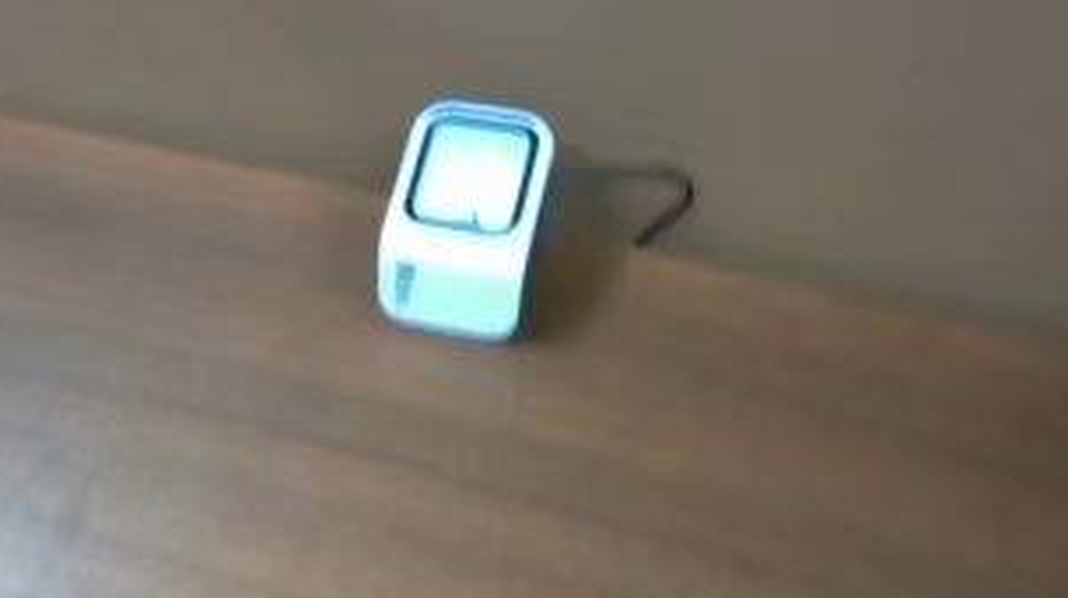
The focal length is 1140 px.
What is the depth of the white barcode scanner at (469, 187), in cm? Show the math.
True size ≈ 14.1 cm
Opposite edges: (439, 329), (487, 107)
Size in the image = √((487 − 439)² + (329 − 107)²) = 227 px
Distance = focal length × true size / size in the image = 1140 × 14.1 / 227 = 70.8 cm
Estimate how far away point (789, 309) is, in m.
0.717
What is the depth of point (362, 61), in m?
0.749
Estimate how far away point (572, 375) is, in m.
0.687
